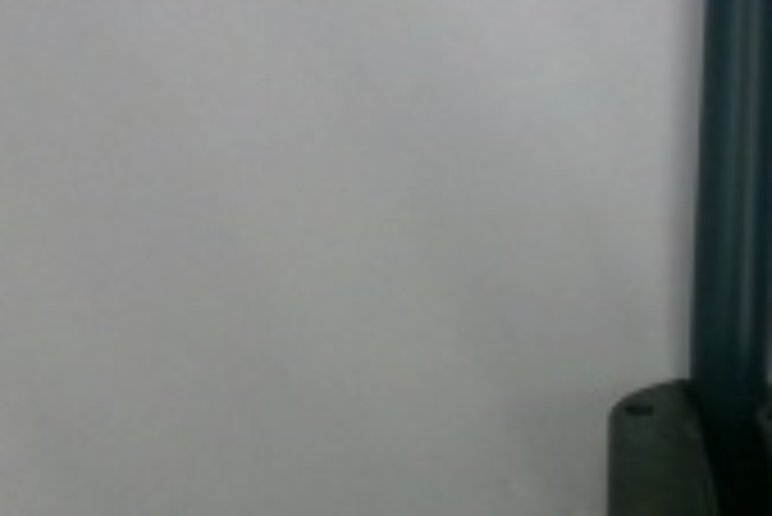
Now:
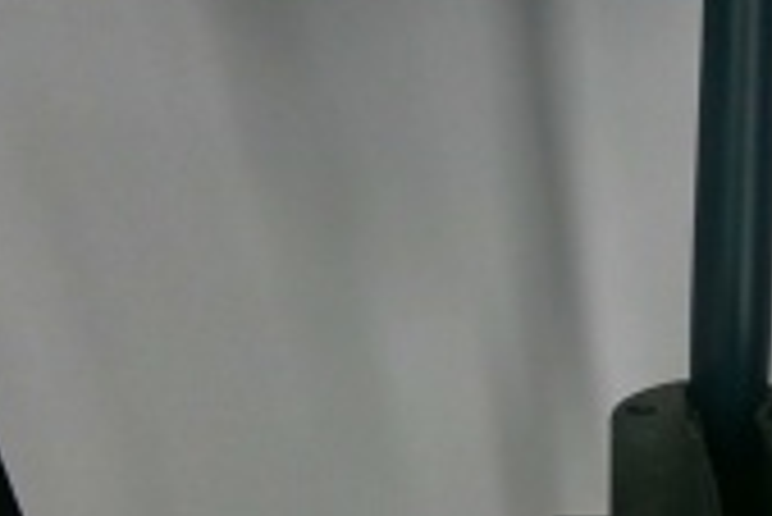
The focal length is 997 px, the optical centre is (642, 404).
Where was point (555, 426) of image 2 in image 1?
[51, 240]
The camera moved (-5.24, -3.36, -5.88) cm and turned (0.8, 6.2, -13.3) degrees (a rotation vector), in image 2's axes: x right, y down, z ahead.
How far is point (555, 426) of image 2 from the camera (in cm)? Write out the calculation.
Match in image 1: (51, 240)
Lens distortion: small
Corrected for the turn = (51, 240) rotated by (-0.8, -6.2, 13.3) degrees = (-44, 89)
Disparity in x = -44 - 555 = -599 px
Pixels from centre = -44 - 642 = -686 px
Depth = (focal length * move right - pixels from centre * move ahead) / disparity = (997 * (-5.24) - (-686) * (-5.88)) / (-599) = (-5224.28 - 4033.68) / (-599) = -9257.96 / (-599) = 15.5 cm
